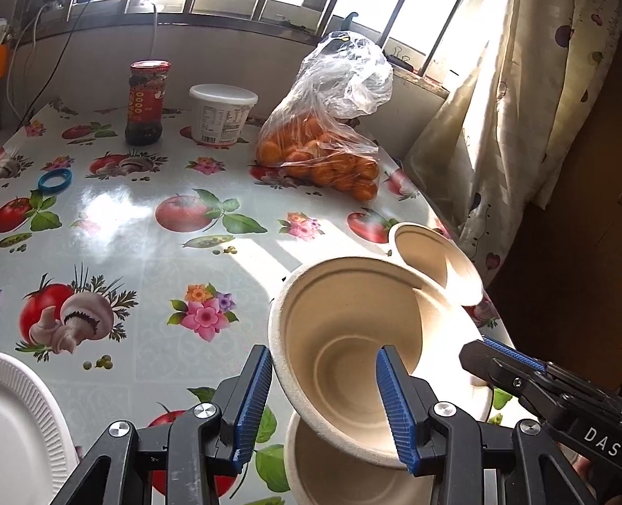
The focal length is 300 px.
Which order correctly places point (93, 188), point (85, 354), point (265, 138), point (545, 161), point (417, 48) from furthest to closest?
point (545, 161) > point (417, 48) > point (265, 138) > point (93, 188) > point (85, 354)

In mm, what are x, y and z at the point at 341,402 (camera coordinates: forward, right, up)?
(153, 17, -85)

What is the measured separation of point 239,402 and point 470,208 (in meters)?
0.668

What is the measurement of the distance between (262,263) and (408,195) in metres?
0.314

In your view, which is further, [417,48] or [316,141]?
[417,48]

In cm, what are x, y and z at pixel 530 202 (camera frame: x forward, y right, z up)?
(80.8, 75.0, 19.2)

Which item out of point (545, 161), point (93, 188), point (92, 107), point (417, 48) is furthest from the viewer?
point (545, 161)

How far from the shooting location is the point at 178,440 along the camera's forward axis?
60mm

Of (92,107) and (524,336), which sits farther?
(524,336)

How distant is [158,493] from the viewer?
0.121 metres

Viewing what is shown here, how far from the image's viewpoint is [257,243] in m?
0.318

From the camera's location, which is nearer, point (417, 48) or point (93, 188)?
point (93, 188)

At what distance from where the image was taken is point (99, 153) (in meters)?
0.359

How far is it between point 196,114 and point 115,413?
0.437m

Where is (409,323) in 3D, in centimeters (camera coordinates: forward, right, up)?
(18.4, 6.5, -4.6)

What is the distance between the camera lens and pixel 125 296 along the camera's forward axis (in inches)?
8.61

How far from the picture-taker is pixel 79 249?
0.762 feet

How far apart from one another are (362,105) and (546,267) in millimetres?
864

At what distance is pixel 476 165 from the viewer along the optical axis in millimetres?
560

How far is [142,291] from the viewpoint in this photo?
9.03 inches

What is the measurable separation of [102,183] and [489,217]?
2.353 ft

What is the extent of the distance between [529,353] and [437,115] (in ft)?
2.763

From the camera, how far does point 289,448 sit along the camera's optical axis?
0.136m
